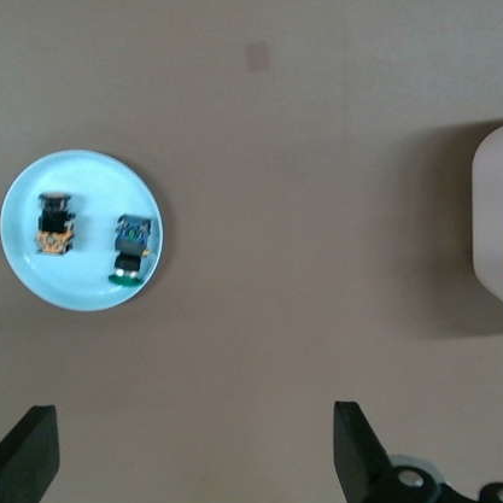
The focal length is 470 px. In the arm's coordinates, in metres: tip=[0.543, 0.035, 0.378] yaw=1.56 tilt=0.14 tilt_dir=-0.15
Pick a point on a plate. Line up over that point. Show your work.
Plate: at (107, 191)
Spot straight below the gripper: (225, 214)
Error right in the picture ≈ -0.134 m
Error up in the picture ≈ 0.030 m
Picture right, in the arm's axes = (cos(yaw), sin(yaw)) = (cos(1.56), sin(1.56)) = (0.011, 1.000)
Picture up, in the arm's axes = (-sin(yaw), cos(yaw)) = (-1.000, 0.011)
Move = error right × picture right + error up × picture up = -0.134 × (0.011, 1.000) + 0.030 × (-1.000, 0.011) = (-0.031, -0.134) m
Target = tip + move = (0.543, 0.035) + (-0.031, -0.134) = (0.512, -0.099) m
Length of the move = √((-0.031)² + (-0.134)²) = 0.138 m
Lined up to begin with (within 0.02 m)? 0.138 ≥ 0.02, so no
